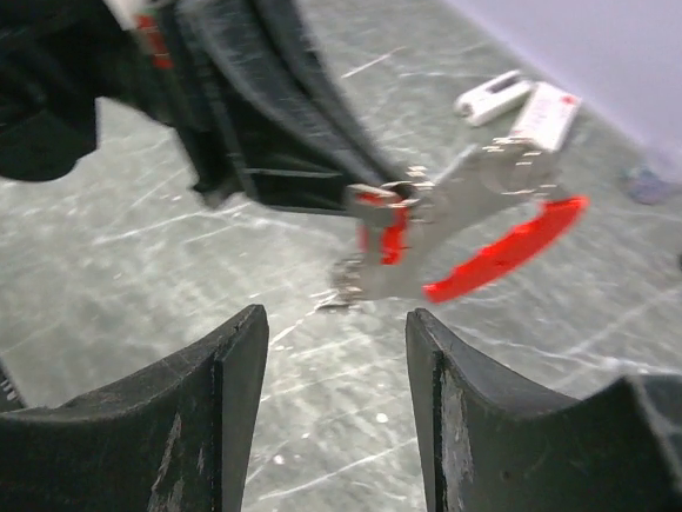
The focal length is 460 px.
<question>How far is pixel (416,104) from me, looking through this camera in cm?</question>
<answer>approx. 59.2 centimetres</answer>
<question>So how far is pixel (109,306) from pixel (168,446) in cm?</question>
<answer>approx. 41.6 centimetres</answer>
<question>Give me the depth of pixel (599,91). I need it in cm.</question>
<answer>approx. 61.0 centimetres</answer>
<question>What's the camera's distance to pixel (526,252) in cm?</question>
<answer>approx. 22.1 centimetres</answer>
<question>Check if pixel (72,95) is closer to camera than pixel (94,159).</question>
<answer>yep</answer>
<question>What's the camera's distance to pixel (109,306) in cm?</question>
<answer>approx. 43.9 centimetres</answer>
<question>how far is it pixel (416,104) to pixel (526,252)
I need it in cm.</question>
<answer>approx. 41.9 centimetres</answer>
